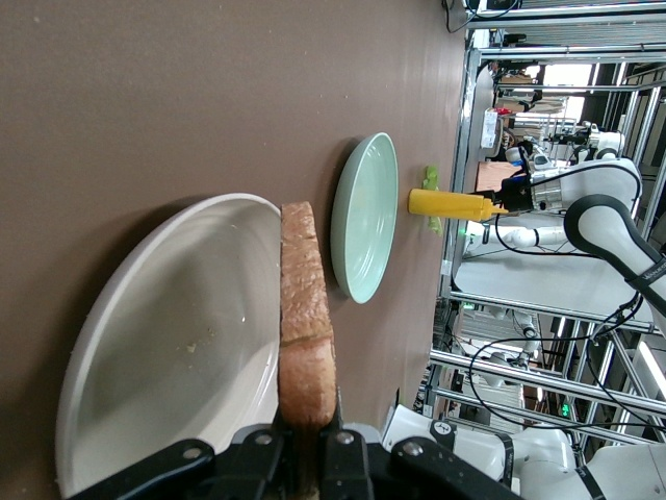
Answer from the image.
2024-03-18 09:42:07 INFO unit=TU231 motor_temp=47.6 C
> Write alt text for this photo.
A robot gripper holds a brown, bread-like piece over a white bowl on a brown table, with a green dish and robot arms beyond.
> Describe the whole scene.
A black gripper holds a brown, bread-like piece at the edge of a large white bowl on a brown table, with a pale green dish nearby. Another robot arm with a yellow object at its end reaches in from the far side. Behind it are metal frames, cables and more robotic equipment, and the view is turned sideways.
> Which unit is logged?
The logged unit is TU231.
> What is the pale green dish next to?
The pale green dish is next to the large white bowl on the brown table.
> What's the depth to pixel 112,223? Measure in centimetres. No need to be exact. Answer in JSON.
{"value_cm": 18}
